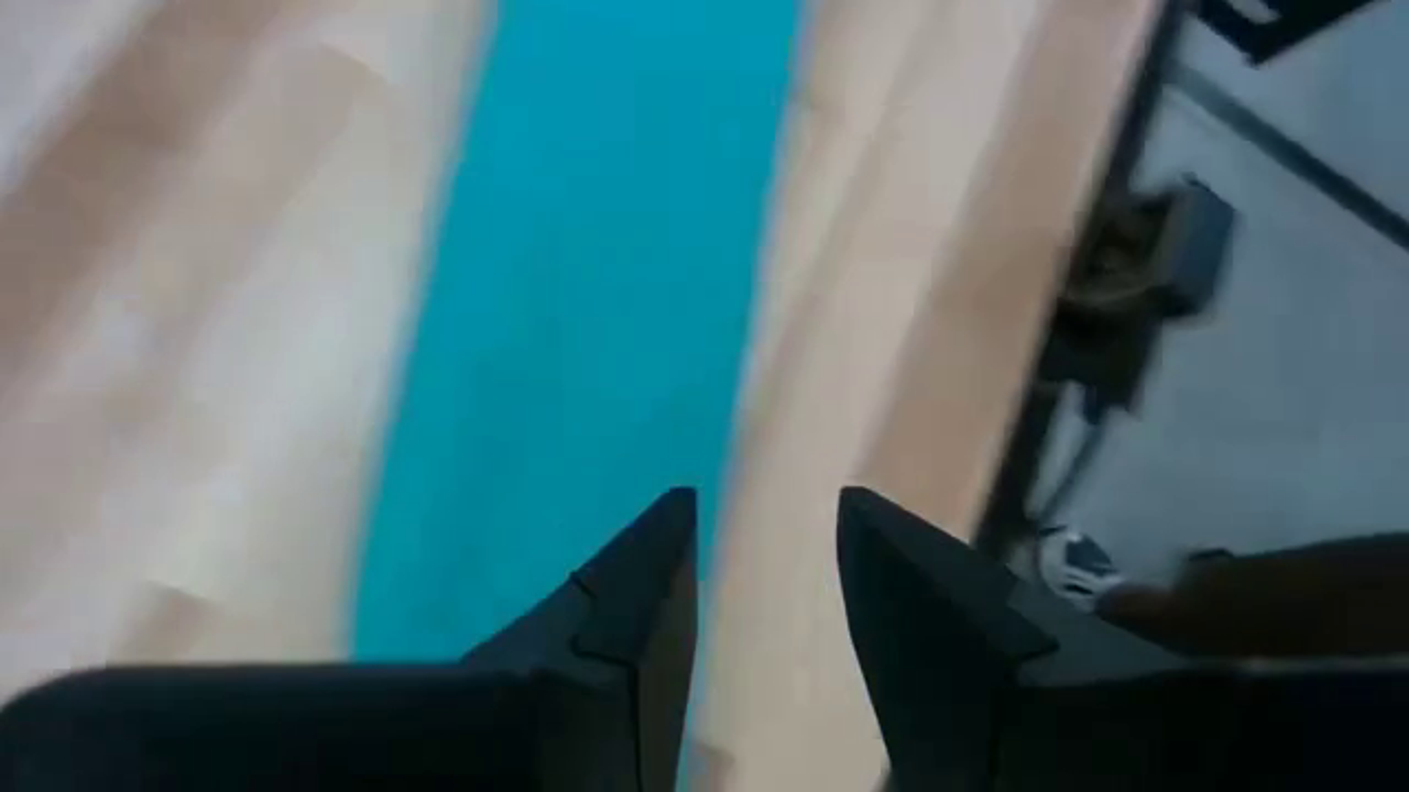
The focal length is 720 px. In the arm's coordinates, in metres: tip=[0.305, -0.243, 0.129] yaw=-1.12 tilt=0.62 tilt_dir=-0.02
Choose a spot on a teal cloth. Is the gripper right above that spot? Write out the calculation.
Teal cloth: pixel (569, 388)
Spot straight below the gripper: (619, 539)
Gap right in the picture ≈ -0.018 m
Gap up in the picture ≈ 0.049 m
Picture right, in the arm's axes = (cos(yaw), sin(yaw)) = (cos(-1.12), sin(-1.12)) = (0.436, -0.900)
Picture up, in the arm's axes = (-sin(yaw), cos(yaw)) = (0.900, 0.436)
Move = gap right · picture right + gap up · picture up = -0.018 · (0.436, -0.900) + 0.049 · (0.900, 0.436) = (0.036, 0.038) m
New position = tip + move = (0.305, -0.243) + (0.036, 0.038) = (0.341, -0.205) m
Distance to move = √(0.036² + 0.038²) = 0.052 m
Lined up (within 0.02 m)? 0.052 ≥ 0.02, so no
